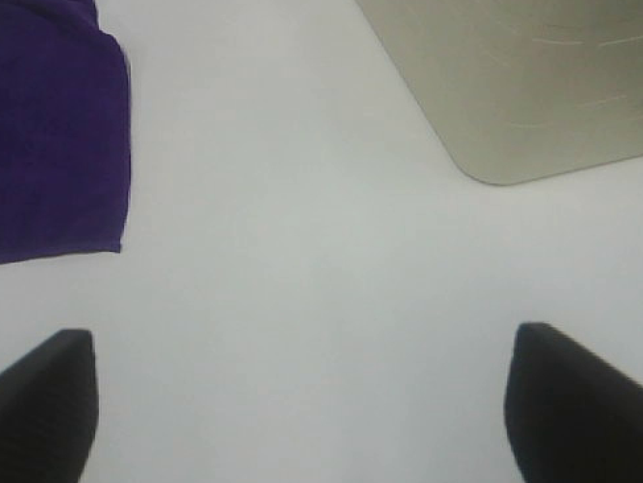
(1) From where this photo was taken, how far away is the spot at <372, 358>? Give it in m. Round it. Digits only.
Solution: 0.38
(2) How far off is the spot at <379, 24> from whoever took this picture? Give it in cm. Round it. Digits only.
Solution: 55
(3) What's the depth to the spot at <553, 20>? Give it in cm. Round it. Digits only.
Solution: 35
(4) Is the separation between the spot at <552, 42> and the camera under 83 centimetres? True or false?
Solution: True.
